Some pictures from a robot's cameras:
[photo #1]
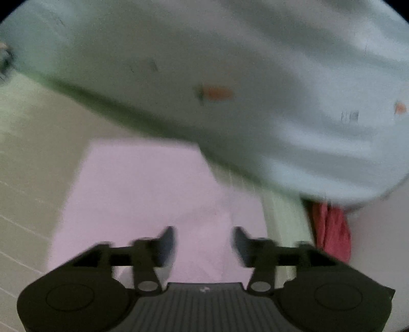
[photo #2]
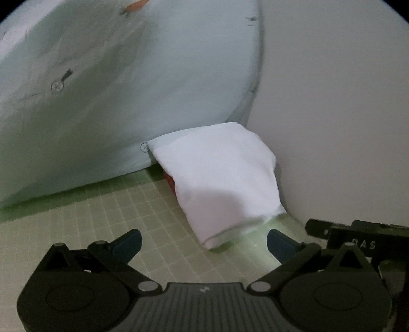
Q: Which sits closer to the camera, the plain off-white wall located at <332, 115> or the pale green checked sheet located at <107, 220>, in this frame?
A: the plain off-white wall
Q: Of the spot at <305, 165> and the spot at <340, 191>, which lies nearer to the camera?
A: the spot at <340, 191>
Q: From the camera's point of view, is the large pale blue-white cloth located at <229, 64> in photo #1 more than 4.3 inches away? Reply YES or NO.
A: YES
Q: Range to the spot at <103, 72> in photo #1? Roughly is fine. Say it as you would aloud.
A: eleven inches
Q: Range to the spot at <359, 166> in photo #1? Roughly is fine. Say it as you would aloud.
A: seventeen inches
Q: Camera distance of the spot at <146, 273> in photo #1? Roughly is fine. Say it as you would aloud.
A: three inches
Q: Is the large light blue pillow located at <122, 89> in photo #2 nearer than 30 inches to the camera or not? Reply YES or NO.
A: YES
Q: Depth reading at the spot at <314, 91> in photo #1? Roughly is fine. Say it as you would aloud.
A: eleven inches
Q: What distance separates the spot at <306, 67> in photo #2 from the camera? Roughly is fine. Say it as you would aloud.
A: twelve inches
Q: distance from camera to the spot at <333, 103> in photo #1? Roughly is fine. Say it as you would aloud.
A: twelve inches
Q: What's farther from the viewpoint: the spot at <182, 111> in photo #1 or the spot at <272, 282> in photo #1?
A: the spot at <182, 111> in photo #1
